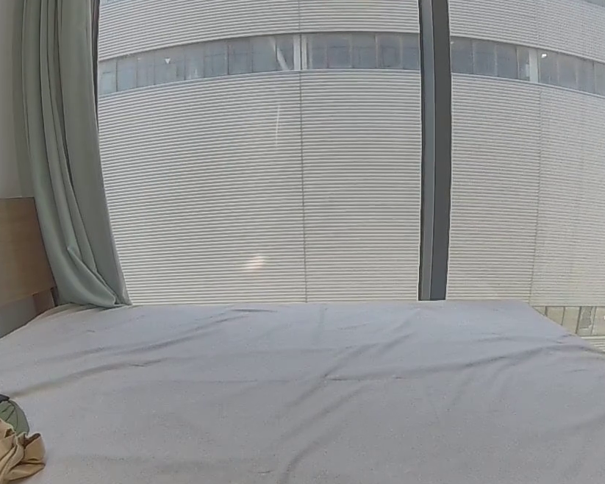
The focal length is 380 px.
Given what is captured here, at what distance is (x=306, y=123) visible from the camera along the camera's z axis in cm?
154.7

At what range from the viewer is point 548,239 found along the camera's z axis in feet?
4.663

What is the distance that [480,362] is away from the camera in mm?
812

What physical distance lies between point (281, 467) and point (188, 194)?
1.290 m

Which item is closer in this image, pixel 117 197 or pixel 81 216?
pixel 81 216

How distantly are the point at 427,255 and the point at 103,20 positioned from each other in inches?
68.02

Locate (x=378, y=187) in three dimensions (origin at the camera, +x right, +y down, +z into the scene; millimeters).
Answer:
(307, -228, 1556)

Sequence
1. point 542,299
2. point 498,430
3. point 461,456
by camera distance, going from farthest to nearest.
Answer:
point 542,299 → point 498,430 → point 461,456

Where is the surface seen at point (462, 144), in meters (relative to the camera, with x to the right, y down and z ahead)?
(0.610, -0.394, 1.420)

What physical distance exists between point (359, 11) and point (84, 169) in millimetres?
1259

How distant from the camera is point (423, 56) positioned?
1.450 metres

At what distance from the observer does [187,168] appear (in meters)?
1.569

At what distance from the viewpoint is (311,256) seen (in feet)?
5.189

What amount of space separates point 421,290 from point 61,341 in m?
1.332

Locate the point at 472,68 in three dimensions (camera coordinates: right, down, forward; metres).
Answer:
(0.649, -0.707, 1.401)

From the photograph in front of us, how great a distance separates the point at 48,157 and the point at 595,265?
2300 mm

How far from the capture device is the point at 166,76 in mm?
1545

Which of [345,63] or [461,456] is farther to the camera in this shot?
[345,63]

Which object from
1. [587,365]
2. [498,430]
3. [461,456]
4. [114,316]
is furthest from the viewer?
[114,316]

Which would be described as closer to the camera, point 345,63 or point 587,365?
point 587,365

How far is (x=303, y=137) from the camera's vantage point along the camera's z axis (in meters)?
1.551

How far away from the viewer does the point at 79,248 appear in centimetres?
142.4

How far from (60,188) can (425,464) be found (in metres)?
1.548
